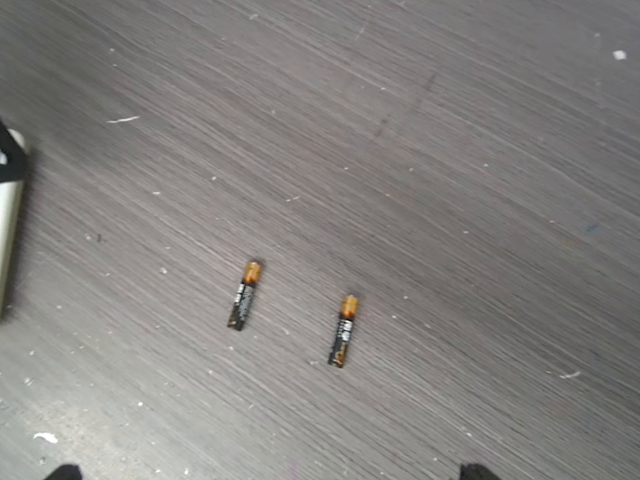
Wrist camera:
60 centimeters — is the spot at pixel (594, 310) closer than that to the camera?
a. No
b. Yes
b. Yes
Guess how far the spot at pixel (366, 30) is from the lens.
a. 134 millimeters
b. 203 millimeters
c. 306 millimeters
c. 306 millimeters
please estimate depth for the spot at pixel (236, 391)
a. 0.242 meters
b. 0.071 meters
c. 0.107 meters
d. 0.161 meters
a. 0.242 meters
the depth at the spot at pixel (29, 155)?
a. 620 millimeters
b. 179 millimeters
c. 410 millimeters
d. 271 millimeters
d. 271 millimeters
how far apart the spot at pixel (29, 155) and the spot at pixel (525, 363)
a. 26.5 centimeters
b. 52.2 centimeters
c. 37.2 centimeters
c. 37.2 centimeters
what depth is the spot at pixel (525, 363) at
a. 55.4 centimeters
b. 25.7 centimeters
b. 25.7 centimeters
